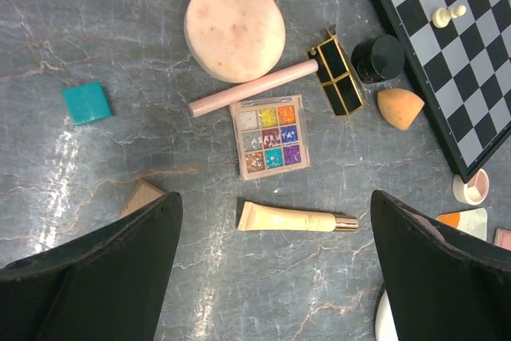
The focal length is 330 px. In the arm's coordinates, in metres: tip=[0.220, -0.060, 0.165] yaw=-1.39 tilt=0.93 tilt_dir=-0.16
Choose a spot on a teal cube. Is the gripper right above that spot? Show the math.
Teal cube: at (87, 102)
Where the gripper would land: (201, 175)
Error right in the picture ≈ -0.084 m
Error up in the picture ≈ 0.055 m
Picture right, in the arm's axes = (cos(yaw), sin(yaw)) = (cos(-1.39), sin(-1.39)) = (0.180, -0.984)
Picture up, in the arm's axes = (-sin(yaw), cos(yaw)) = (0.984, 0.180)
Move = error right × picture right + error up × picture up = -0.084 × (0.180, -0.984) + 0.055 × (0.984, 0.180) = (0.039, 0.093) m
Goal = tip + move = (0.220, -0.060) + (0.039, 0.093) = (0.259, 0.033) m
Distance to move = √(0.039² + 0.093²) = 0.101 m
Lined up (within 0.02 m)? 0.101 ≥ 0.02, so no
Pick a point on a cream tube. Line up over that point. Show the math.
Cream tube: at (298, 218)
Where the gripper would land: (201, 175)
Error right in the picture ≈ 0.088 m
Error up in the picture ≈ -0.045 m
Picture right, in the arm's axes = (cos(yaw), sin(yaw)) = (cos(-1.39), sin(-1.39)) = (0.180, -0.984)
Picture up, in the arm's axes = (-sin(yaw), cos(yaw)) = (0.984, 0.180)
Move = error right × picture right + error up × picture up = 0.088 × (0.180, -0.984) + (-0.045) × (0.984, 0.180) = (-0.028, -0.095) m
Goal = tip + move = (0.220, -0.060) + (-0.028, -0.095) = (0.192, -0.155) m
Distance to move = √((-0.028)² + (-0.095)²) = 0.099 m
Lined up before moving (within 0.02 m)? 0.099 ≥ 0.02, so no
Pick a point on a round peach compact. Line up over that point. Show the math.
Round peach compact: at (235, 27)
Where the gripper would land: (201, 175)
Error right in the picture ≈ 0.026 m
Error up in the picture ≈ 0.126 m
Picture right, in the arm's axes = (cos(yaw), sin(yaw)) = (cos(-1.39), sin(-1.39)) = (0.180, -0.984)
Picture up, in the arm's axes = (-sin(yaw), cos(yaw)) = (0.984, 0.180)
Move = error right × picture right + error up × picture up = 0.026 × (0.180, -0.984) + 0.126 × (0.984, 0.180) = (0.129, -0.003) m
Goal = tip + move = (0.220, -0.060) + (0.129, -0.003) = (0.349, -0.063) m
Distance to move = √(0.129² + (-0.003)²) = 0.129 m
Lined up before moving (within 0.02 m)? 0.129 ≥ 0.02, so no
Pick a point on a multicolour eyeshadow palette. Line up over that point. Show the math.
Multicolour eyeshadow palette: at (269, 137)
Where the gripper would land: (201, 175)
Error right in the picture ≈ 0.061 m
Error up in the picture ≈ 0.034 m
Picture right, in the arm's axes = (cos(yaw), sin(yaw)) = (cos(-1.39), sin(-1.39)) = (0.180, -0.984)
Picture up, in the arm's axes = (-sin(yaw), cos(yaw)) = (0.984, 0.180)
Move = error right × picture right + error up × picture up = 0.061 × (0.180, -0.984) + 0.034 × (0.984, 0.180) = (0.044, -0.054) m
Goal = tip + move = (0.220, -0.060) + (0.044, -0.054) = (0.264, -0.114) m
Distance to move = √(0.044² + (-0.054)²) = 0.070 m
Lined up before moving (within 0.02 m)? 0.070 ≥ 0.02, so no
